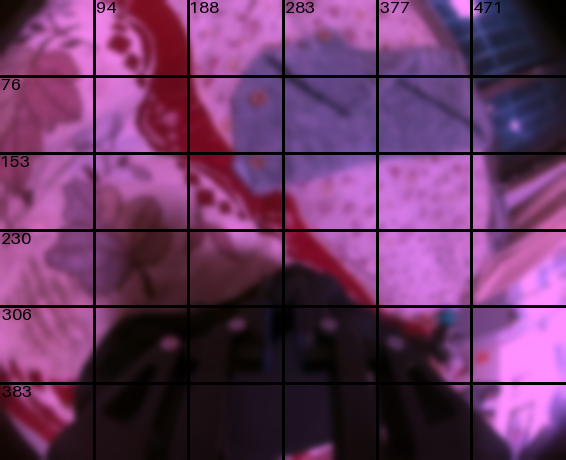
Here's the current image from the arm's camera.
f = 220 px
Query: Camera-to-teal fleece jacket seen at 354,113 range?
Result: 34.0 centimeters
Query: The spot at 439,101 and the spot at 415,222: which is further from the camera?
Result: The spot at 415,222
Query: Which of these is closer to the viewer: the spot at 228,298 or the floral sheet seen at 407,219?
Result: The spot at 228,298
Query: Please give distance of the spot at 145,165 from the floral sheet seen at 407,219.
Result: 56.2 centimeters
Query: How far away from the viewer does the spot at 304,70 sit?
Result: 28.7 centimeters
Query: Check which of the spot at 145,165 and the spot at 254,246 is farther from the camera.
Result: The spot at 254,246
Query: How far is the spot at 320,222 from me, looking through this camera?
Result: 44.7 centimeters
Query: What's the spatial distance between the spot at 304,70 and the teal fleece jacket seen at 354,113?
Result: 12.0 centimeters
